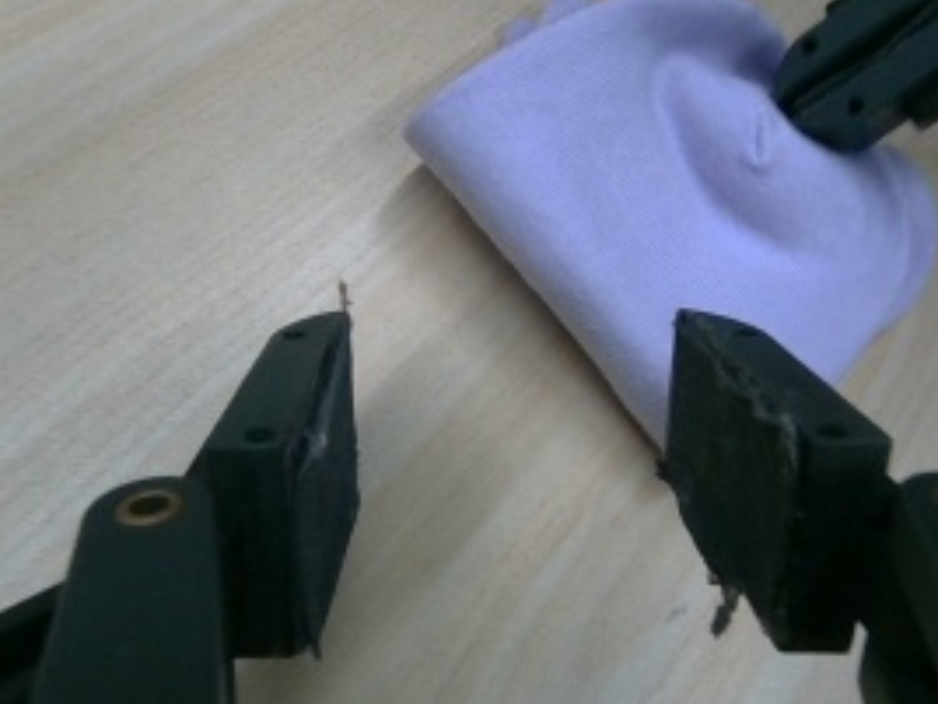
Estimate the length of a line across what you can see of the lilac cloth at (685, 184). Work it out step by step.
Actual size ~ 8.7 cm
Endpoints: (547, 15), (842, 375)
Apparent size = sqrt((842 - 547)**2 + (375 - 15)**2) = 465 px
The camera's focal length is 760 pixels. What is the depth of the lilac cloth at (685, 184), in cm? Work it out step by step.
Distance = focal length * actual size / apparent size = 760 * 8.7 / 465 = 14.2 cm
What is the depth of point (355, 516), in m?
0.119
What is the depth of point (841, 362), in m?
0.145
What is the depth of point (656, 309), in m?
0.128
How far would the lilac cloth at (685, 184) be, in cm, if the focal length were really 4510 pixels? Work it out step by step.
Distance = focal length * actual size / apparent size = 4510 * 8.7 / 465 = 84.4 cm
